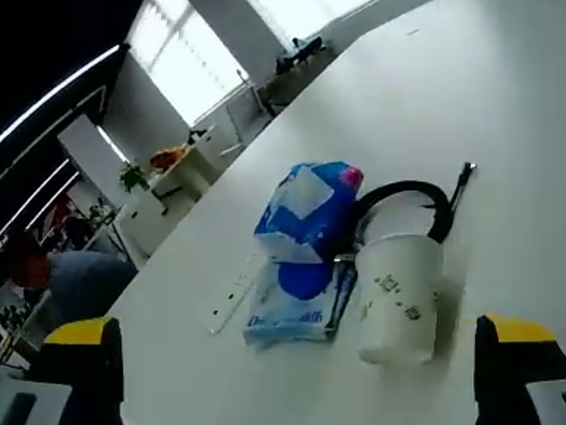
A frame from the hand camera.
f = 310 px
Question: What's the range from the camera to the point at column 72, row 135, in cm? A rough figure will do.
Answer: It's roughly 471 centimetres from the lens.

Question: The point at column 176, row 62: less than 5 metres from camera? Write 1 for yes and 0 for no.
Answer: 1

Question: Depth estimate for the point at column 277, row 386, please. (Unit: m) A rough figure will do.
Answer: Close to 0.27 metres.

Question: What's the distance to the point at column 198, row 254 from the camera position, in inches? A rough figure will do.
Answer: It's 27 inches away.

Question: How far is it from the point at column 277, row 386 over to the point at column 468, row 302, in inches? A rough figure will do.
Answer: ~7 inches

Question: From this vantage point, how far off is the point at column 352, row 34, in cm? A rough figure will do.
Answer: Roughly 214 centimetres.

